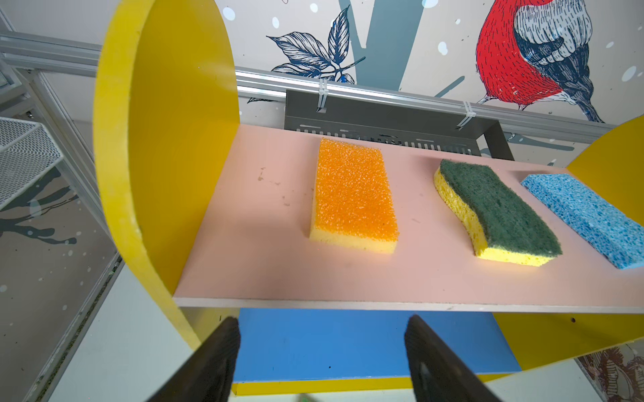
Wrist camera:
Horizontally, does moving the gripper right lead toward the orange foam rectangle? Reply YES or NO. YES.
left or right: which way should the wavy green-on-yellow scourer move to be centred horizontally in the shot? Left.
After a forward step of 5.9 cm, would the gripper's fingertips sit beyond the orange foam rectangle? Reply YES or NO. NO.
